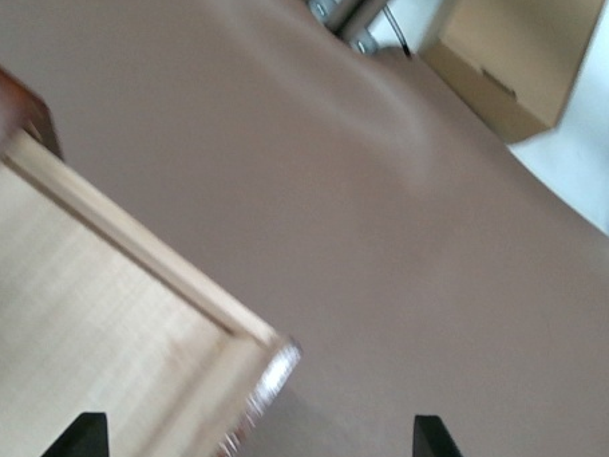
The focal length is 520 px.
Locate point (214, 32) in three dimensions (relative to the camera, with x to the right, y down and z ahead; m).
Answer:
(-0.089, -0.194, 0.519)

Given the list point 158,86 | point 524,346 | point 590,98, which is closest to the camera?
point 158,86

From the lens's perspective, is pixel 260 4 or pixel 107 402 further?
pixel 260 4

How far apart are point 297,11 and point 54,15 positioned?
0.784ft

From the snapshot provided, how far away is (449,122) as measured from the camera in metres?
0.600

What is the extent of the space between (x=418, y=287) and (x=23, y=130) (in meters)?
0.411

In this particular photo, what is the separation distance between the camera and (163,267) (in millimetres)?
282

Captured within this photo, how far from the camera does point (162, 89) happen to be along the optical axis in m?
0.490

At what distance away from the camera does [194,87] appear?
502 millimetres

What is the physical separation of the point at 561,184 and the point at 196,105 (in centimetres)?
44.9

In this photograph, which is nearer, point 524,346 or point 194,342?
point 194,342

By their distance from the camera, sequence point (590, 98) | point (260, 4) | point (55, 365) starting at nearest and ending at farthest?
point (55, 365), point (260, 4), point (590, 98)

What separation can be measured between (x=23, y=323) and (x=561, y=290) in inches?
22.48

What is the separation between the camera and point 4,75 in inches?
9.60

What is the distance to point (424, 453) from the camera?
135 millimetres

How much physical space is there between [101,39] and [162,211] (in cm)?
16.9

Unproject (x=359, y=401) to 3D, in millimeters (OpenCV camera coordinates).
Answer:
(54, 169, 504)

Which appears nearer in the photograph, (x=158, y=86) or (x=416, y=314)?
(x=158, y=86)

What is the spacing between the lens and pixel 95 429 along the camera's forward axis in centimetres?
14.0

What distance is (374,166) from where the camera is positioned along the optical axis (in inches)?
21.88

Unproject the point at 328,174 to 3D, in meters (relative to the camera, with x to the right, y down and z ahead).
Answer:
(0.024, -0.055, 0.536)

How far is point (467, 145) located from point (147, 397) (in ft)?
1.515

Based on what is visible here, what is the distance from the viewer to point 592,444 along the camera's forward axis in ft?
1.950
